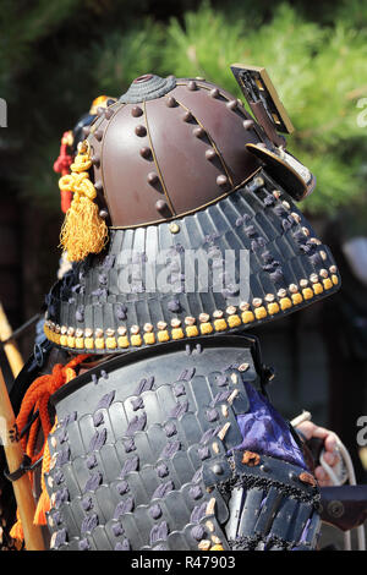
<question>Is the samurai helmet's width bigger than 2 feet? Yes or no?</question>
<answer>no</answer>
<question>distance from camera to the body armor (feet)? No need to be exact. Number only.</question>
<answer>4</answer>
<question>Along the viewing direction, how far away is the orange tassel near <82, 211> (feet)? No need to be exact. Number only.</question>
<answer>4</answer>
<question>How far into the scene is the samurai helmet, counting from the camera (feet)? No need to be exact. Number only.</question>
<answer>4</answer>
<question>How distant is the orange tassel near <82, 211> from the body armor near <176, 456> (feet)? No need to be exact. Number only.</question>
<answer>1</answer>
